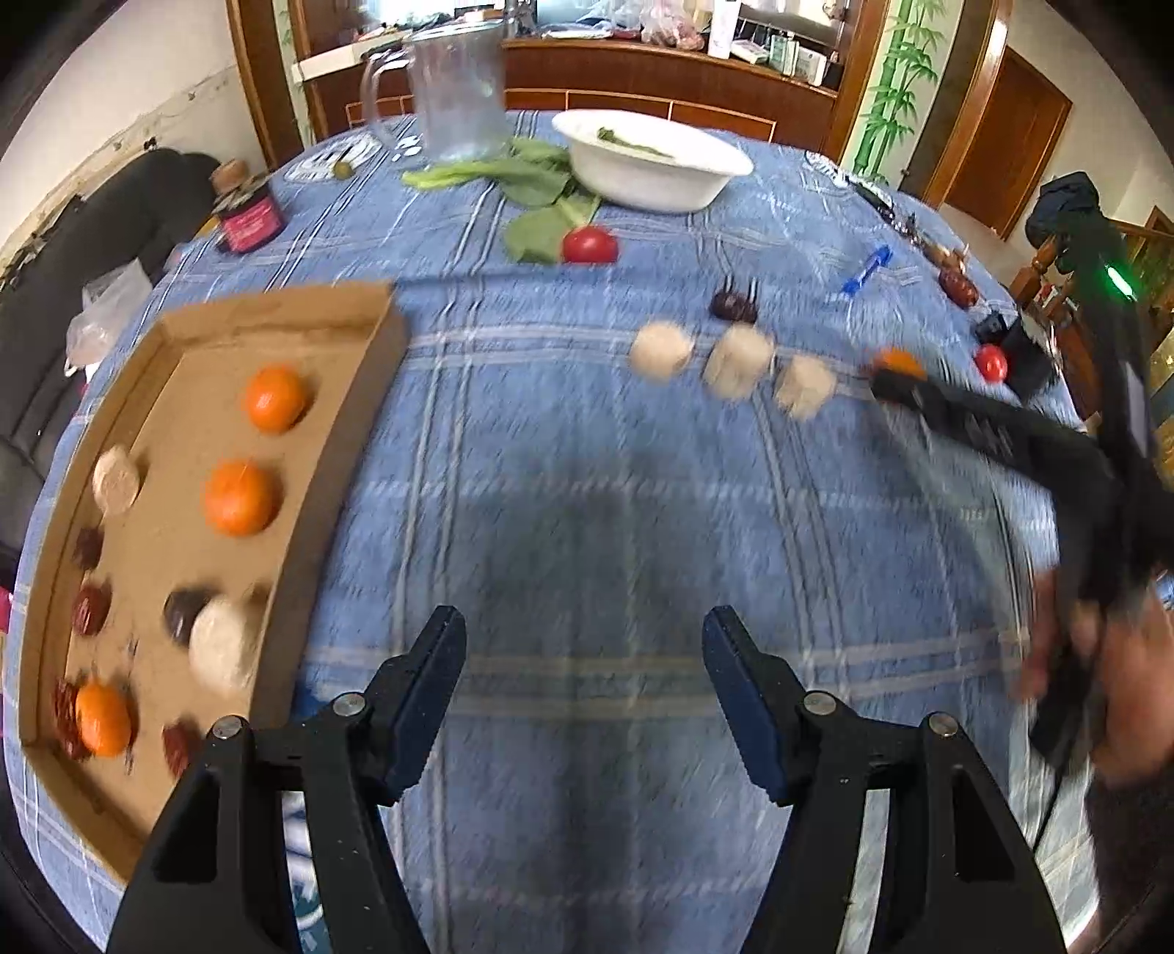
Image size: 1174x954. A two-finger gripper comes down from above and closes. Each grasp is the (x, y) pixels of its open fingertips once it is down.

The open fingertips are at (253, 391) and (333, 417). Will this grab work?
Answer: Yes

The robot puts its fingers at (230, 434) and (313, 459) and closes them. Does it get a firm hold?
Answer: No

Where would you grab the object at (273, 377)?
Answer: [[245, 448], [324, 376]]

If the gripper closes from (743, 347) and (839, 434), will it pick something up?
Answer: No

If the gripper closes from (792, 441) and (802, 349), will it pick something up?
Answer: Yes

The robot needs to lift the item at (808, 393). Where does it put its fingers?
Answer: [[762, 352], [841, 434]]

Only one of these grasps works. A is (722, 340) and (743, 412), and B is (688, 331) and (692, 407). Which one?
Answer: A

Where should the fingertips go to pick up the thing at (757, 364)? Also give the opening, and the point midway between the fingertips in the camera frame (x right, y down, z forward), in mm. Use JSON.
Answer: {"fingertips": [[688, 353], [779, 396]], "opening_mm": 48, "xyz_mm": [71, -57, 201]}

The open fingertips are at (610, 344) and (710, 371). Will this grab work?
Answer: No

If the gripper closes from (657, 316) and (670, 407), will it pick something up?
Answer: Yes

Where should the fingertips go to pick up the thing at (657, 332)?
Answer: [[652, 398], [663, 321]]

